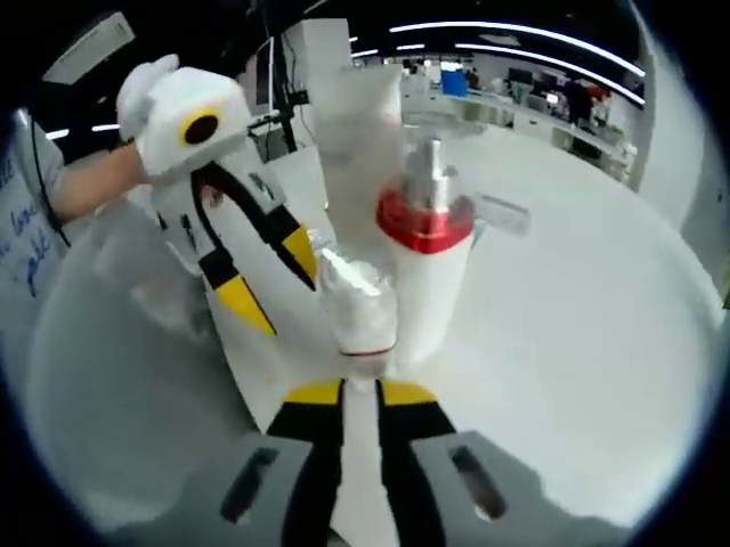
dist the surface at (235,381) to the surface at (429,252) = 19cm.
dist the surface at (204,440) to the surface at (479,107) = 349cm.
dist the surface at (467,169) to the surface at (242,246) = 44cm.
